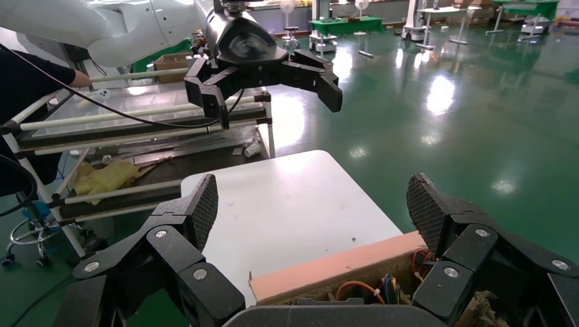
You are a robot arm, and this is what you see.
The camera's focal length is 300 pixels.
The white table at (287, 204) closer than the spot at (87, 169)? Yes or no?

Yes

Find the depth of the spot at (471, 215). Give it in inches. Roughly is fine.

4 in

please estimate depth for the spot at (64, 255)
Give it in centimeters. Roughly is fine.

160 cm

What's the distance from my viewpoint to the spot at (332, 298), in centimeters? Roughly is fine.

42 cm

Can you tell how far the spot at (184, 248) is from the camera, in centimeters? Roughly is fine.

9 cm

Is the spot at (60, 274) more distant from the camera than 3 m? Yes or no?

No

